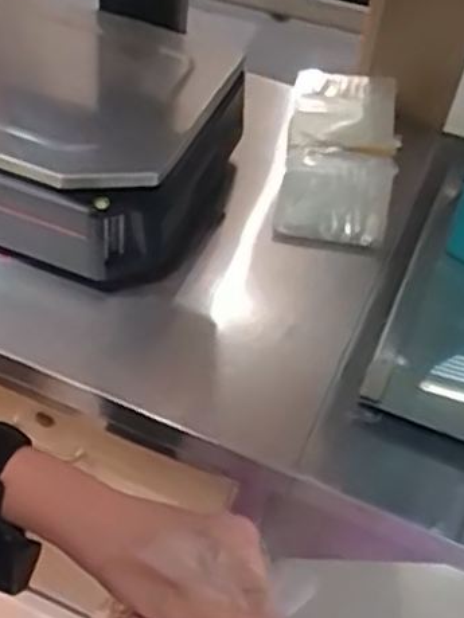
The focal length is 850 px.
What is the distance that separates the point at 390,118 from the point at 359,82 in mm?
67

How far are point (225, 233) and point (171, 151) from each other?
12.7 centimetres

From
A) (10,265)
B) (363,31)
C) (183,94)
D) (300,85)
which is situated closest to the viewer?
(10,265)

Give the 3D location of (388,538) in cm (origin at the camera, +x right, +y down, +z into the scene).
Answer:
(14.8, 22.0, 81.9)

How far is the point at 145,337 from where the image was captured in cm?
95.3

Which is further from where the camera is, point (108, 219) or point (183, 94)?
point (183, 94)

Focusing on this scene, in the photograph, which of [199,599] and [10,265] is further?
[10,265]

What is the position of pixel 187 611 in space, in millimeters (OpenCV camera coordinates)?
(-23, 158, 434)

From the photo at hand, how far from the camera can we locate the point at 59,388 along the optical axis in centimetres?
88.2

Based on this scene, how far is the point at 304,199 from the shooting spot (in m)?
1.066

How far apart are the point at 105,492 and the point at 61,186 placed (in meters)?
0.470

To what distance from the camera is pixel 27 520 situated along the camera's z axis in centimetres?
46.5

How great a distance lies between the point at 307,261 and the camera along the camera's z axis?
1.052m

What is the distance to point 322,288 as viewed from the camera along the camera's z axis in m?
1.050

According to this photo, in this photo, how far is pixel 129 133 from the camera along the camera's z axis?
111.7 centimetres

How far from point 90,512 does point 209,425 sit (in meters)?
0.407

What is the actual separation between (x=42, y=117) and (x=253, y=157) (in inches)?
11.75

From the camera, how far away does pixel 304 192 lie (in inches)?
42.14

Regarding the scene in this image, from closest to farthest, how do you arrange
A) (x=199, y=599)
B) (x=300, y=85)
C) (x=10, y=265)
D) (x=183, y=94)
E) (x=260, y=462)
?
(x=199, y=599), (x=260, y=462), (x=10, y=265), (x=183, y=94), (x=300, y=85)

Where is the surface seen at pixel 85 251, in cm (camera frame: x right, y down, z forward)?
(-15.8, -6.2, 90.6)

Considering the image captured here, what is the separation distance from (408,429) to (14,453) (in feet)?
1.652

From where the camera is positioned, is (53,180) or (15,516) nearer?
(15,516)

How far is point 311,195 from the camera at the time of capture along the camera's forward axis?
1.068 meters
